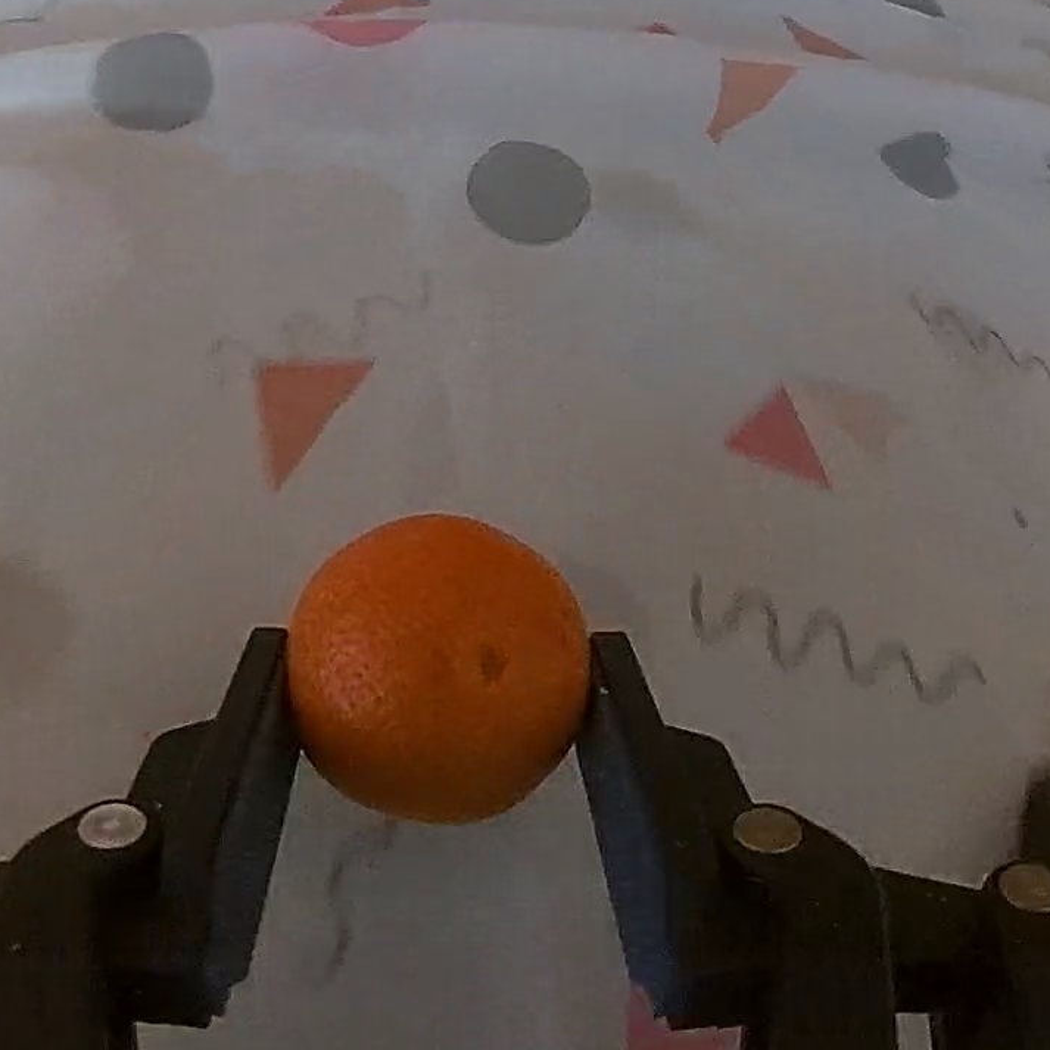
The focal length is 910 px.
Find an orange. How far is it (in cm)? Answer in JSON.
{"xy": [438, 648], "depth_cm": 9.6}
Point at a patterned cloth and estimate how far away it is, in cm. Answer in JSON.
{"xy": [921, 342], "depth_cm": 21.3}
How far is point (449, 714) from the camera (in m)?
0.094
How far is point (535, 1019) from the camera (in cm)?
11.4
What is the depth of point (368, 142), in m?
0.220
